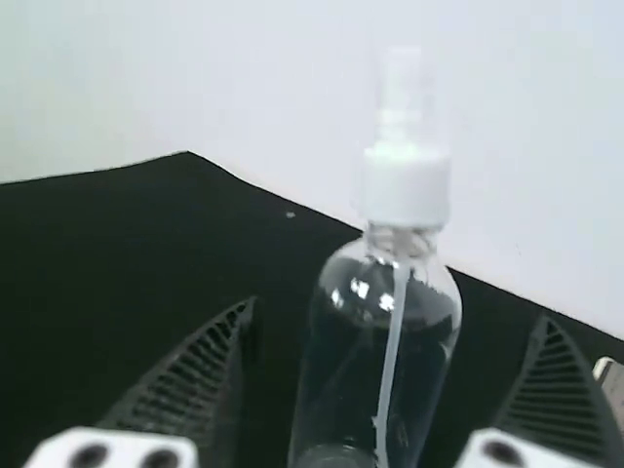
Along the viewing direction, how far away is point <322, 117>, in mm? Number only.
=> 390
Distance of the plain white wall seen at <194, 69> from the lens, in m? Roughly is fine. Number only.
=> 0.46
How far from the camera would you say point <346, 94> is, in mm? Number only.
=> 371
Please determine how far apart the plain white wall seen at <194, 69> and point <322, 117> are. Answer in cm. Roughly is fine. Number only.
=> 16
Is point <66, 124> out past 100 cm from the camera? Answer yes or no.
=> no
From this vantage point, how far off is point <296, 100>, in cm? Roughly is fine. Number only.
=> 40
